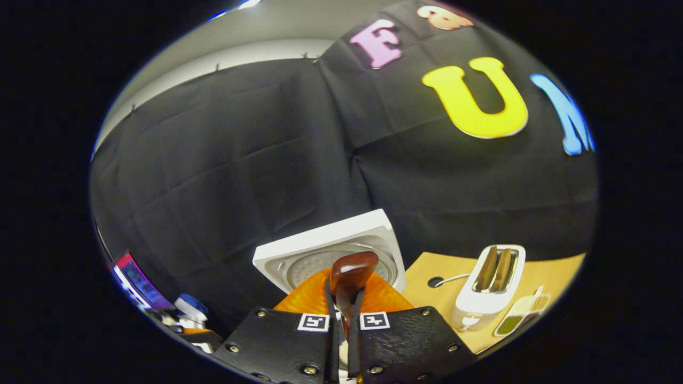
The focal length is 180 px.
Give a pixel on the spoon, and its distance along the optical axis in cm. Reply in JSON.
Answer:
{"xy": [349, 277], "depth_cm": 8.8}

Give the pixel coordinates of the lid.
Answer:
[331, 250]

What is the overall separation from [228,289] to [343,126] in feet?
3.959

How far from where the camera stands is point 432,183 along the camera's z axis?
0.582m

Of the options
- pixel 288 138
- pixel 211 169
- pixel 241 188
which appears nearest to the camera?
pixel 211 169

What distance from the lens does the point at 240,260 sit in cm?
76.5

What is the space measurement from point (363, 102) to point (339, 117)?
0.157m

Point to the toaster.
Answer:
[491,288]

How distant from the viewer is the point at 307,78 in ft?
2.270

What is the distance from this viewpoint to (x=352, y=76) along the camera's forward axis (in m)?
0.570

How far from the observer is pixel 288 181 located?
0.903 meters

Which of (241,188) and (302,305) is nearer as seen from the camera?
(302,305)

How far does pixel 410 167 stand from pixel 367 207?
0.315 meters

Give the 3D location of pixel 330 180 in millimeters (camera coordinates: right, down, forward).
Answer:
(-68, -85, 844)

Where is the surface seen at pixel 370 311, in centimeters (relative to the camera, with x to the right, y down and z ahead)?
(1.5, 7.3, 7.5)

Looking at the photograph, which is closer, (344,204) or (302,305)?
(302,305)

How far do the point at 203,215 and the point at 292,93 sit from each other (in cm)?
87.4

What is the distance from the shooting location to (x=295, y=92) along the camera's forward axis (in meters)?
0.770

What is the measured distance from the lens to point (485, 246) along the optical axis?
0.495 meters

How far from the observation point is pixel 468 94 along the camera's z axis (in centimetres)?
35.3
